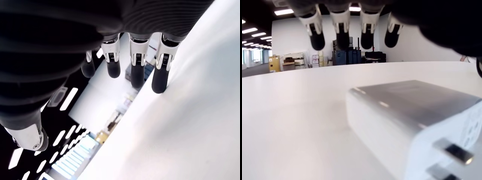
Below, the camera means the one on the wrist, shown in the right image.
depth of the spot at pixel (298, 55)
4852 mm.
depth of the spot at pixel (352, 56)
4181 mm.
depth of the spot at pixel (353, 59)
4207 mm.
